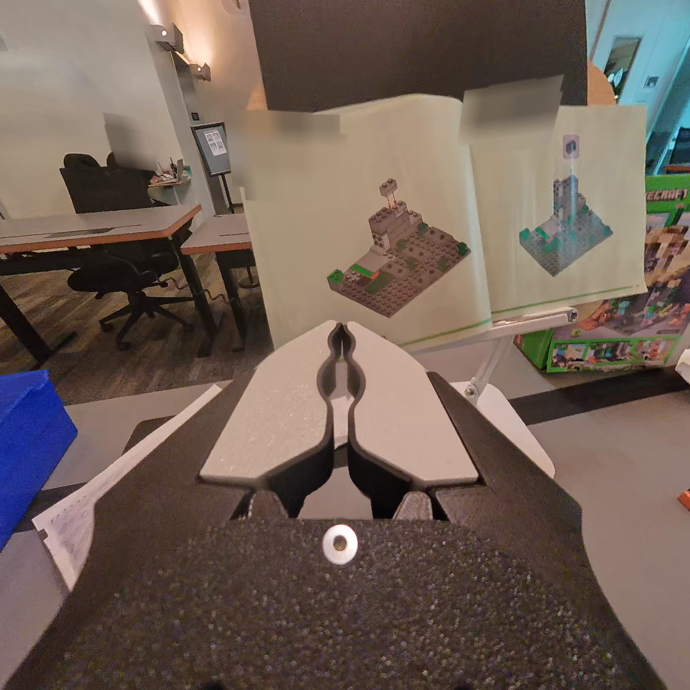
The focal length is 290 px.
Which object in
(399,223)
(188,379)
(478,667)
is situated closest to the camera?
(478,667)

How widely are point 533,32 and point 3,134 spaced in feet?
17.10

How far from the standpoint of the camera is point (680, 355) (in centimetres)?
48.8

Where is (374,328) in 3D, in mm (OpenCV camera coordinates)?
(23, -13, 225)

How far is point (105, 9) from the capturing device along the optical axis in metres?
2.82

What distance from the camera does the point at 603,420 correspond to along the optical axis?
38.2cm

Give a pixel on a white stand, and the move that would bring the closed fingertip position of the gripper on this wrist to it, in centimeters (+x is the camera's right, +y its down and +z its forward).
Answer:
(523,325), offset (16.2, -0.9, 11.8)

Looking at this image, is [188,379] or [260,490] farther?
[188,379]

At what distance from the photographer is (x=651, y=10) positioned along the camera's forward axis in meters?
3.59

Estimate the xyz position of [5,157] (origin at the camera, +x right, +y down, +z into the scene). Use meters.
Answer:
(-3.773, -2.082, 3.221)

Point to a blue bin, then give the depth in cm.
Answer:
(26,440), 32.3 cm

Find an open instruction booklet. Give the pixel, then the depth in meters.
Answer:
(429, 209), 0.212 meters

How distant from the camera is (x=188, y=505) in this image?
2.28 inches

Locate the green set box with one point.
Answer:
(634, 298)

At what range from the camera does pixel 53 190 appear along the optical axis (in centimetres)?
344.9

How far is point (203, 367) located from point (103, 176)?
1469 mm

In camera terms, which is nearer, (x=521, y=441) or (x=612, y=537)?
(x=612, y=537)

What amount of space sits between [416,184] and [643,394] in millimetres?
469

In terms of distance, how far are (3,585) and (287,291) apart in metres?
0.37

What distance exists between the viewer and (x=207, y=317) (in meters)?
1.88

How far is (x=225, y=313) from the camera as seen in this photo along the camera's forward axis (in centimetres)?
222.5
